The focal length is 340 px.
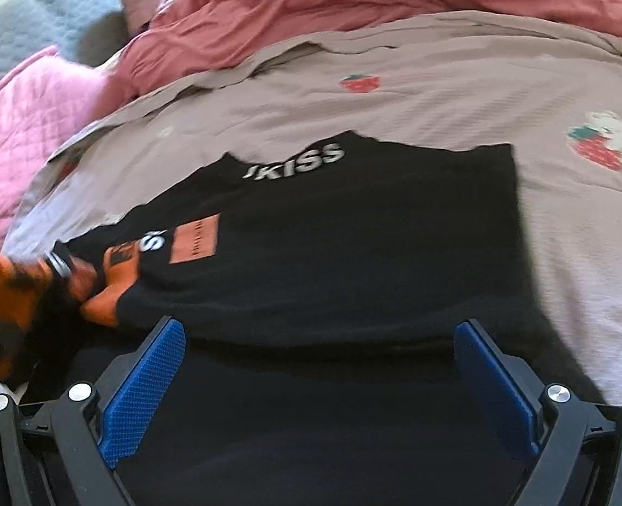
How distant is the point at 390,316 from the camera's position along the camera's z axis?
0.18 meters

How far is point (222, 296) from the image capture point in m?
0.23

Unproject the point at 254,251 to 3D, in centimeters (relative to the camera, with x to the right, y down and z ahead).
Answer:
(-4.2, -0.1, 24.9)

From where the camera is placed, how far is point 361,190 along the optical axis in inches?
10.08

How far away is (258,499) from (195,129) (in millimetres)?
456

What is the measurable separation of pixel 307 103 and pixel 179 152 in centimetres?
18.5

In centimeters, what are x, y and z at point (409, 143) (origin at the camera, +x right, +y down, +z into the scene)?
(9.2, -10.1, 29.2)

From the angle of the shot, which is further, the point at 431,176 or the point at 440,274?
the point at 431,176

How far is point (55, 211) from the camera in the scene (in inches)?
17.74

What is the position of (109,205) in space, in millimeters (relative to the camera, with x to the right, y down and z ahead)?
(-274, -59, 393)

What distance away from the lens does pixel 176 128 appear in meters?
0.47

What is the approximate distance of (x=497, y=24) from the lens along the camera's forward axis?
35.3cm

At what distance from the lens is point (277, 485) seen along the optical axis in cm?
13.3

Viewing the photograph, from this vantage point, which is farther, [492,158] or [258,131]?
[258,131]

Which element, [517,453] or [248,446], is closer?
[517,453]

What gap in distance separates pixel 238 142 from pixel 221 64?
0.26 meters

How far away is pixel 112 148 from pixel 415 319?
1.860 feet

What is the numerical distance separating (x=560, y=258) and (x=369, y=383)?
144 mm

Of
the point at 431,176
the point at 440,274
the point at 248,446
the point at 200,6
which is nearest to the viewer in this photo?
the point at 248,446

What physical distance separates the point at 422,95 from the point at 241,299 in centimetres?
29.0

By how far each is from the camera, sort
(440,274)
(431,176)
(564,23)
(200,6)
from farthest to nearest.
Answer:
(200,6) > (564,23) > (431,176) > (440,274)

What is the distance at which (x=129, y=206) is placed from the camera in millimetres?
379

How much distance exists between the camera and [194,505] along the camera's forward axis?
0.13 m
